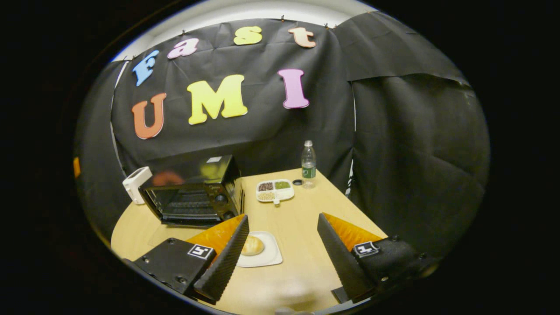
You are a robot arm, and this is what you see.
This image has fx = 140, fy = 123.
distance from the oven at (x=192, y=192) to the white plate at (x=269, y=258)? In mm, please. approx. 480 millimetres
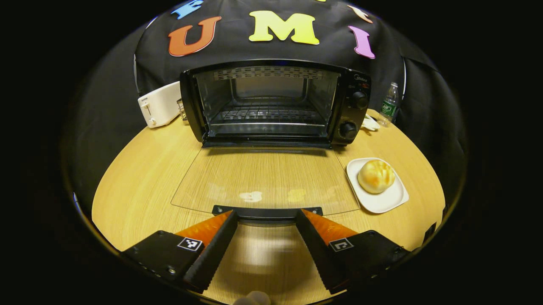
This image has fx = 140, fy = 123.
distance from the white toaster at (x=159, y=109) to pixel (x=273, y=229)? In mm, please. approx. 486 millimetres
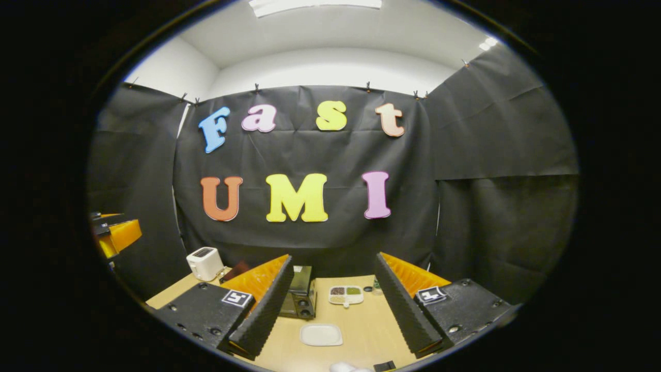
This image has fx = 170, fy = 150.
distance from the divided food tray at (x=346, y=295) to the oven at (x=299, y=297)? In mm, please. approx. 315 millimetres
